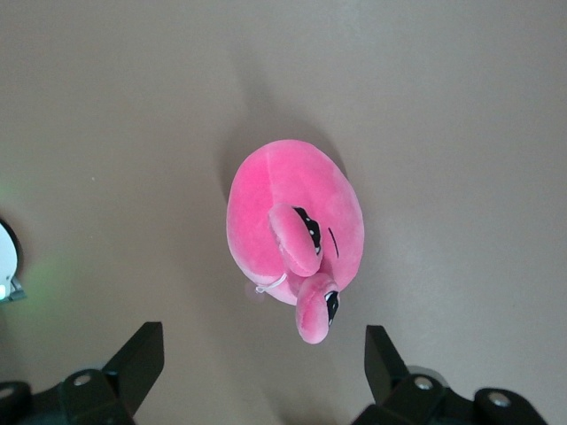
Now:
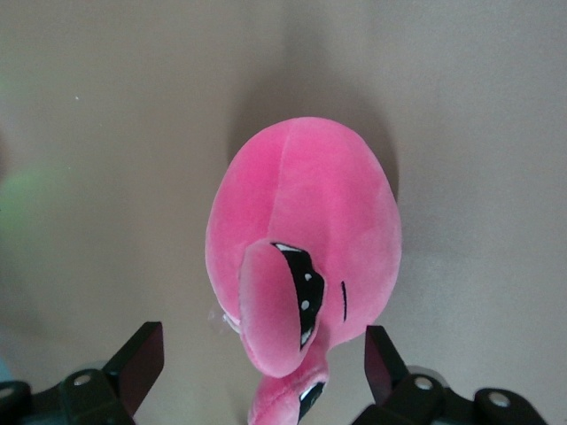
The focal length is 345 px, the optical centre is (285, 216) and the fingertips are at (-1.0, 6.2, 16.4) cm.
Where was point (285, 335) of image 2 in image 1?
[307, 242]
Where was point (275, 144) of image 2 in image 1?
[260, 160]
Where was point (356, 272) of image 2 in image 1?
[335, 220]
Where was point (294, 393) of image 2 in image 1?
[320, 294]
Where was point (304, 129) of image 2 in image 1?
[276, 147]
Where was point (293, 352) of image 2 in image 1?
[313, 254]
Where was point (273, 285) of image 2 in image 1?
[291, 218]
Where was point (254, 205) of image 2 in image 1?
[260, 198]
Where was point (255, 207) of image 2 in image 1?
[261, 198]
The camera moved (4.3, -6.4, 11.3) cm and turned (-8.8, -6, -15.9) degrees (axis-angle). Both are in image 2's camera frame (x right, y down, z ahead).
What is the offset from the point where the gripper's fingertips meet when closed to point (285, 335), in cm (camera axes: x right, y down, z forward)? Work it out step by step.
Same point in image 1: (307, 242)
Lens distortion: small
Without the rotation = (307, 242) rotated by (8.8, 6, 15.9) degrees = (342, 200)
Parallax in y = 200 - 335 = -135 px
Pixels from centre = 200 - 216 = -16 px
Depth = (focal length × move down - pixels from centre × move ahead) / parallax = (345 × (-6.4) - (-16) × 11.3) / (-135) = (-2208 - (-180.8)) / (-135) = -2027.2 / (-135) = 15.0 cm
Right of the camera = (x - centre x) × depth / focal length = (285 - 285) × 15.0 / 345 = 0.0 cm
Down from the camera = (y - centre y) × depth / focal length = (335 - 216) × 15.0 / 345 = 5.2 cm
Offset = (right, down, depth) - fingertips = (0.0, 5.2, 15.0) - (-1.0, 6.2, 16.4) = (1.0, -1.0, -1.4) cm
Between the fingers? maybe
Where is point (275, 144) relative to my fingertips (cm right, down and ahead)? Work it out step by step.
Same point in image 1: (260, 160)
Lens distortion: small
Without the rotation = (260, 160) rotated by (8.8, 6, 15.9) degrees = (320, 105)
Parallax in x = 320 - 275 = 45 px
Pixels from centre = 320 - 285 = 35 px
Depth = (focal length × move right - pixels from centre × move ahead) / parallax = (345 × 4.3 - 35 × 11.3) / 45 = (1483.5 - 395.5) / 45 = 1088 / 45 = 24.2 cm
Right of the camera = (x - centre x) × depth / focal length = (275 - 285) × 24.2 / 345 = -0.7 cm
Down from the camera = (y - centre y) × depth / focal length = (144 - 216) × 24.2 / 345 = -5.1 cm
Offset = (right, down, depth) - fingertips = (-0.7, -5.1, 24.2) - (-1.0, 6.2, 16.4) = (0.3, -11.3, 7.8) cm
Between the fingers? no
